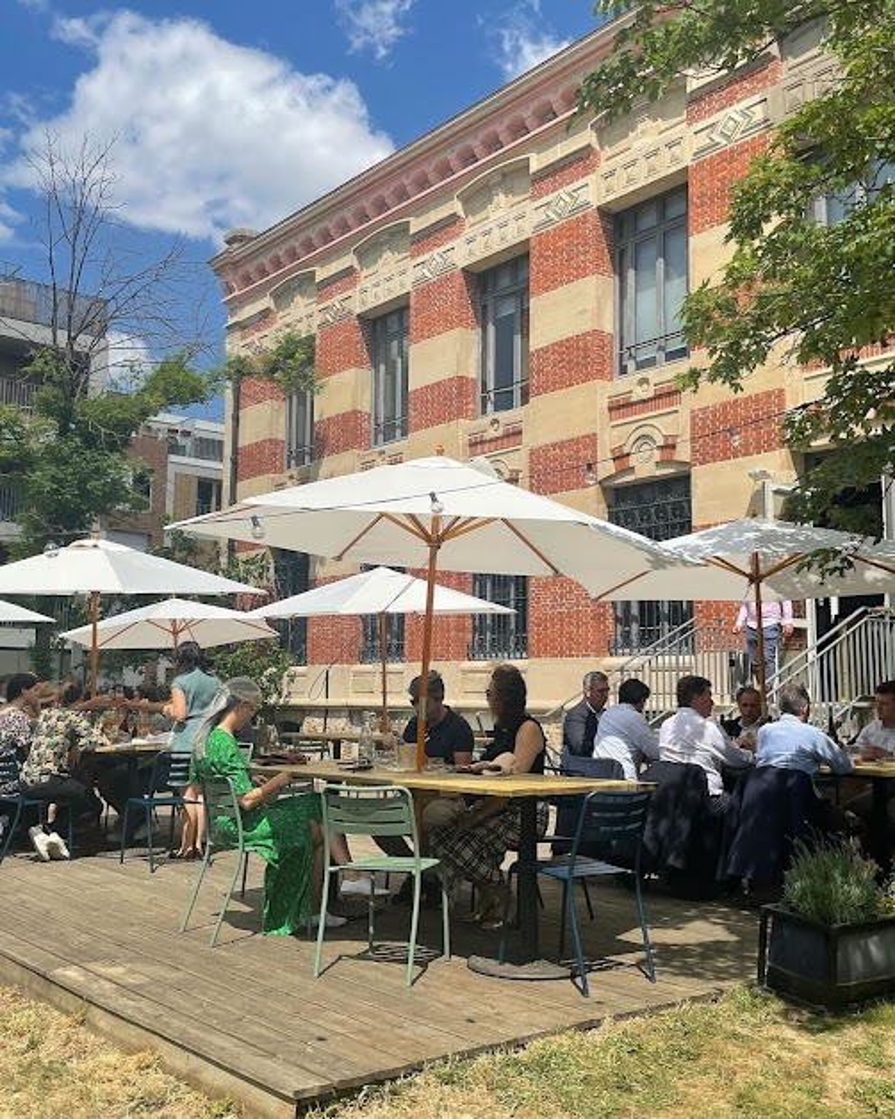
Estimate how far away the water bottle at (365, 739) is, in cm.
765.2
